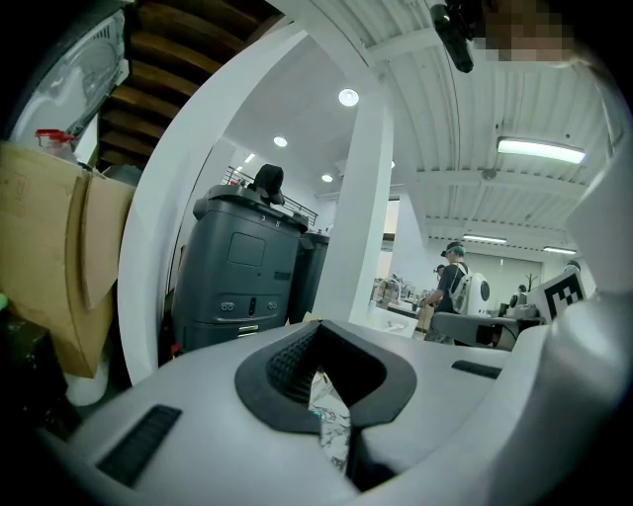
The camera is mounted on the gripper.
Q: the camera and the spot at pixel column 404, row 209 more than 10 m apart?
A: no
